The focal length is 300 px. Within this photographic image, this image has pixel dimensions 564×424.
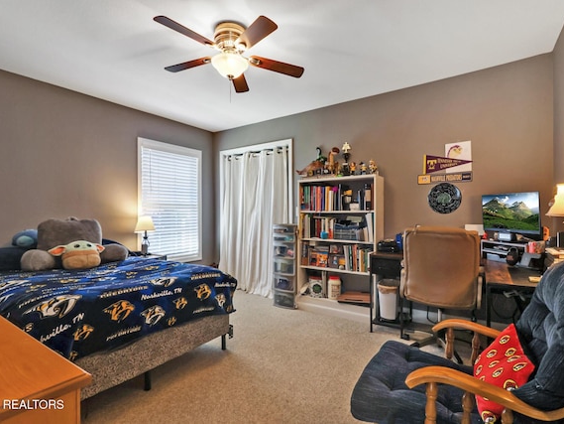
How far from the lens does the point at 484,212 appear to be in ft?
9.22

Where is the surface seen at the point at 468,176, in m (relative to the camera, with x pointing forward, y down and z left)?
(2.97, -0.36, -1.88)

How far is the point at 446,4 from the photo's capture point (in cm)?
197

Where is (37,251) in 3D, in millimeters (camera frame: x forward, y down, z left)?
(2755, 354, 2185)

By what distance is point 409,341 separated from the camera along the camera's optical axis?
2.73m

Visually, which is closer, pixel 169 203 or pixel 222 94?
pixel 222 94

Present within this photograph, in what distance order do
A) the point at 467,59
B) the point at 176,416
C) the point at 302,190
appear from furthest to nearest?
the point at 302,190
the point at 467,59
the point at 176,416

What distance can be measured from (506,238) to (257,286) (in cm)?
316

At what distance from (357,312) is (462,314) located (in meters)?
1.05

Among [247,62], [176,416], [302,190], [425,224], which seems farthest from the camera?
[302,190]

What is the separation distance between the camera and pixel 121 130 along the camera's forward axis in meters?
3.94

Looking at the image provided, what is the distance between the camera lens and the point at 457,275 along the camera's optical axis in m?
2.23

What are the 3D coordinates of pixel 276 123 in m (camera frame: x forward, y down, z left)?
(4.40, -1.29, 0.08)

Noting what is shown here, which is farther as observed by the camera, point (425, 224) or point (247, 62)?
point (425, 224)

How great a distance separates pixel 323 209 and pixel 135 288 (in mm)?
2289

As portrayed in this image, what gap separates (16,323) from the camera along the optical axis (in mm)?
1627

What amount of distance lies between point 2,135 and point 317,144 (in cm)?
338

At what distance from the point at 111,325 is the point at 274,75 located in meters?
2.56

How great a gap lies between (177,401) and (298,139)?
3.27m

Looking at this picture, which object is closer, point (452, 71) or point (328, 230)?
point (452, 71)

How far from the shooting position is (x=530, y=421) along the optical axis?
95 cm

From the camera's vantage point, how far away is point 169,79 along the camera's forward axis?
10.4ft

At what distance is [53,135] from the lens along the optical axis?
3.38 meters
